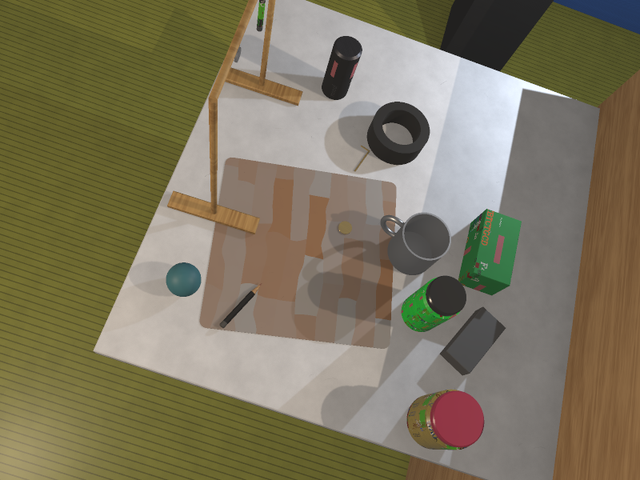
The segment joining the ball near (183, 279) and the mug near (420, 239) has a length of 43.7 centimetres.
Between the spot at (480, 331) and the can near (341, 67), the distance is 53.3 centimetres.
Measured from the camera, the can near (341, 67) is 103.9 centimetres away.
